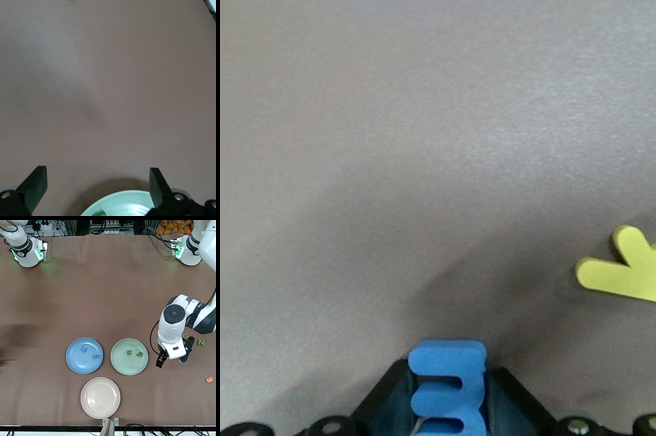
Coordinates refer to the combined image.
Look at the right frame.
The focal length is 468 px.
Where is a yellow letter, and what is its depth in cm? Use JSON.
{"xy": [641, 266], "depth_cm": 13.9}
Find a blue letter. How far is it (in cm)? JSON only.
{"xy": [446, 402], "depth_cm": 14.0}
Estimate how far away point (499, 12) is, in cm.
14.5
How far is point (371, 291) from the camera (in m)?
0.153
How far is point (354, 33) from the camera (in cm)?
14.9
